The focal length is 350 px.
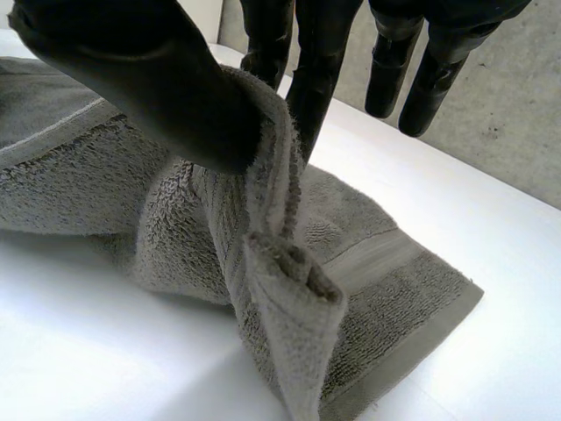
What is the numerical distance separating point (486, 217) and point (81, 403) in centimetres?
52.9

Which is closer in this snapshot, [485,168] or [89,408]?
[89,408]

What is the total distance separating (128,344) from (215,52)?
0.864 metres

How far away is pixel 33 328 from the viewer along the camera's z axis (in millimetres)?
224

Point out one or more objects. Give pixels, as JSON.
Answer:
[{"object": "towel", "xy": [368, 289]}]

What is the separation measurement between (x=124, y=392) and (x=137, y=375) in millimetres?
11

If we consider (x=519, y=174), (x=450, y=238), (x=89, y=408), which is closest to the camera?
(x=89, y=408)

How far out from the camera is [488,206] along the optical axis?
53.8cm

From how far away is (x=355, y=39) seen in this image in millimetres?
755

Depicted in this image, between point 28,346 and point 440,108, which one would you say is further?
point 440,108

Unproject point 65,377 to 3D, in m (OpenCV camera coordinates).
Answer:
(-0.127, 0.101, 0.204)

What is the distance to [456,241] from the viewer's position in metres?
0.438

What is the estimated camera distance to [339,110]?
29.68 inches

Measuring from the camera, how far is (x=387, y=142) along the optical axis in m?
0.653

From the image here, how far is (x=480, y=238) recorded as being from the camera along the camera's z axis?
18.02 inches

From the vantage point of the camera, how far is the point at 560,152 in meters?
0.572

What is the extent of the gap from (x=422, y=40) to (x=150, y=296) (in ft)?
2.252

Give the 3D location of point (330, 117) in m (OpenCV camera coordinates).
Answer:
(0.107, -0.180, 0.692)
